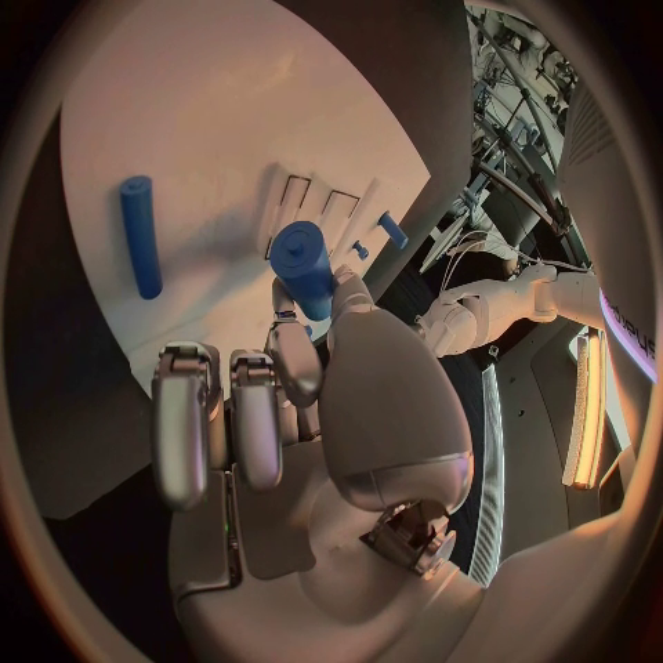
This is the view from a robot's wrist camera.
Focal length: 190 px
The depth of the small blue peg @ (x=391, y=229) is 0.219 meters.
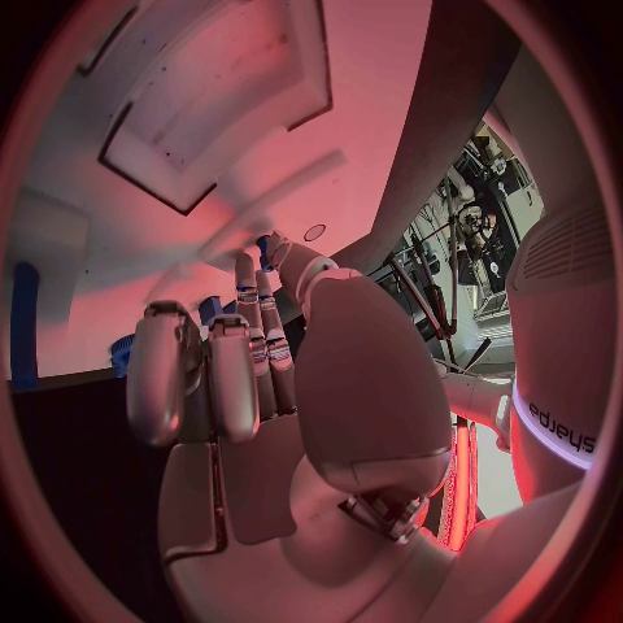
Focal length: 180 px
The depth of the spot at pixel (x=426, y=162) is 0.141 meters.
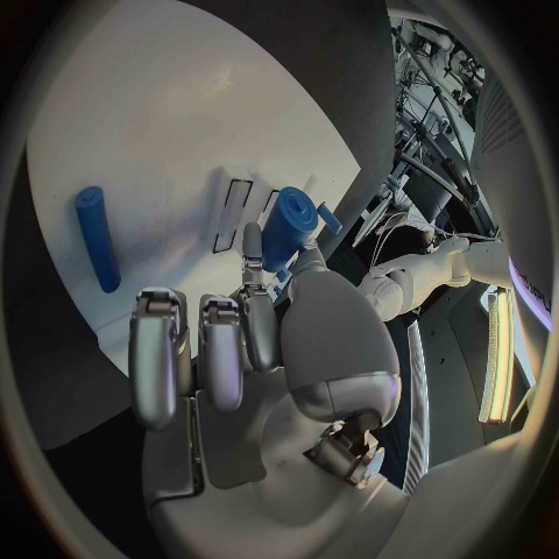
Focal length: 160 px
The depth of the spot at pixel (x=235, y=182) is 0.093 meters.
